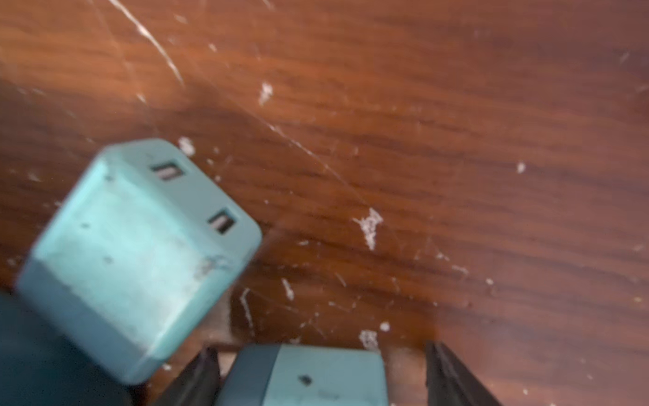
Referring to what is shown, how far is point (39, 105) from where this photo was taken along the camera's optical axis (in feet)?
0.294

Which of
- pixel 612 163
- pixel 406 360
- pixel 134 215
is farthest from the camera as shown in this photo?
pixel 406 360

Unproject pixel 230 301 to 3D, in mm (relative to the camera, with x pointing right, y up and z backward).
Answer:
(-32, -30, -104)

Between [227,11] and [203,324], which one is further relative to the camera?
[203,324]

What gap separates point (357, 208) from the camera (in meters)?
0.093

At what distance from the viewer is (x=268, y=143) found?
89 mm

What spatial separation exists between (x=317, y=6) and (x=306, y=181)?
1.71 inches

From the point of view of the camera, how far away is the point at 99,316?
71 mm

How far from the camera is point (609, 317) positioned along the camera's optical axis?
3.75 inches

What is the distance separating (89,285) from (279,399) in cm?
5.1

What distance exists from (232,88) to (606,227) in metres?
0.107

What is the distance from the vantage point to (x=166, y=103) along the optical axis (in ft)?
0.287

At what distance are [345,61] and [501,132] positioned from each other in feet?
0.144

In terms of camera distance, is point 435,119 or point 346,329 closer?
point 435,119

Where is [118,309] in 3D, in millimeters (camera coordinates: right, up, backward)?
(-47, -23, -70)

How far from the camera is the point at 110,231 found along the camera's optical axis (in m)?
0.064

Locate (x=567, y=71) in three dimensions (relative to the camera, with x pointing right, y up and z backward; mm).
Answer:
(59, 30, -78)

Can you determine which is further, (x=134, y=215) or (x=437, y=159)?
(x=437, y=159)

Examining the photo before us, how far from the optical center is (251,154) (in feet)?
0.297

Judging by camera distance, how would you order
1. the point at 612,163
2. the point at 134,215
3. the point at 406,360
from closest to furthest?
the point at 134,215
the point at 612,163
the point at 406,360

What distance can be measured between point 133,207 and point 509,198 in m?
0.093

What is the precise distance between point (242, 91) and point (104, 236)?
0.158 ft

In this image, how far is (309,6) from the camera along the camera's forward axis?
78mm
